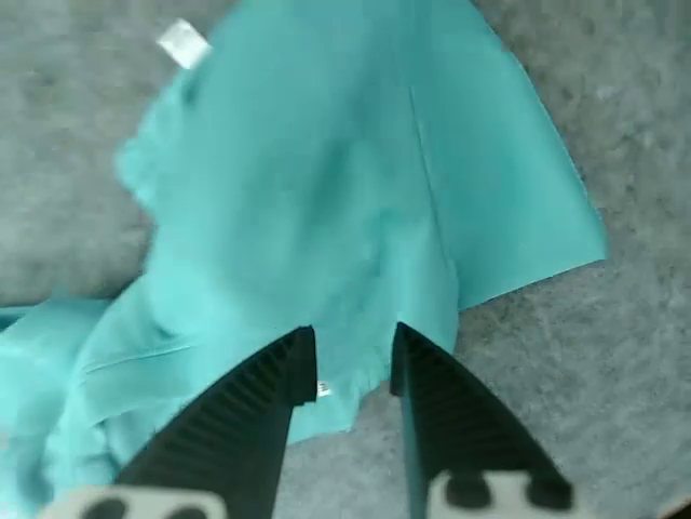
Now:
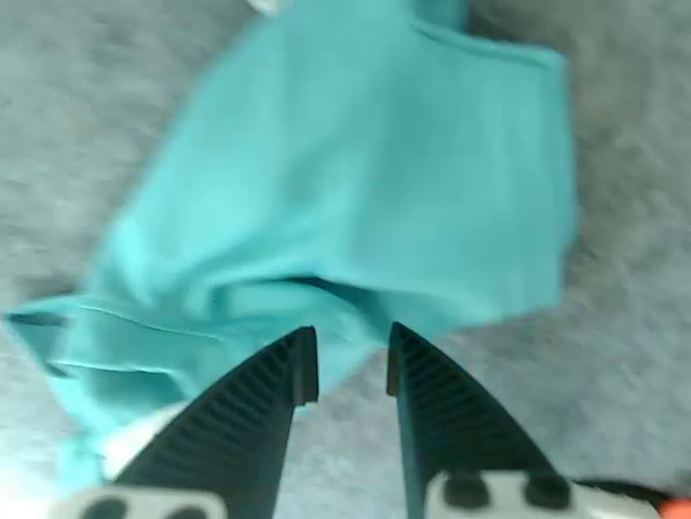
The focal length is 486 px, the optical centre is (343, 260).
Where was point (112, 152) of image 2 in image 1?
[48, 180]
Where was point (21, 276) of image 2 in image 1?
out of view
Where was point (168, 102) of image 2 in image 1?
[93, 134]
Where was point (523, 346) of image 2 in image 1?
hidden
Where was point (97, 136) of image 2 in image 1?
[36, 167]
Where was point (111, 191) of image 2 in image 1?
[47, 215]
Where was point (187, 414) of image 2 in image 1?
on the gripper
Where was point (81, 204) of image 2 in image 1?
[22, 227]
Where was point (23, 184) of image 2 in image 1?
out of view
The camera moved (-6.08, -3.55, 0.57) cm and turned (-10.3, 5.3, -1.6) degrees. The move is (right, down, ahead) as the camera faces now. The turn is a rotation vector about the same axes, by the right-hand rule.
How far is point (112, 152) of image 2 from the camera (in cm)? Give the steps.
Match in image 1: (48, 180)
Lens distortion: small
Without the rotation = (48, 180) rotated by (10.3, -5.3, 1.6) degrees = (-31, 68)
Disparity in x = -31 - 112 = -143 px
Pixels from centre = -31 - 343 = -374 px
Depth = (focal length * move right - pixels from centre * move ahead) / disparity = (486 * (-6.08) - (-374) * 0.57) / (-143) = (-2954.88 - (-213.18)) / (-143) = -2741.7 / (-143) = 19.2 cm
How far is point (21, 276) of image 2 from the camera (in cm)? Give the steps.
Match in image 1: out of view, so can't triangulate
Depth by eye ~ 20.9 cm
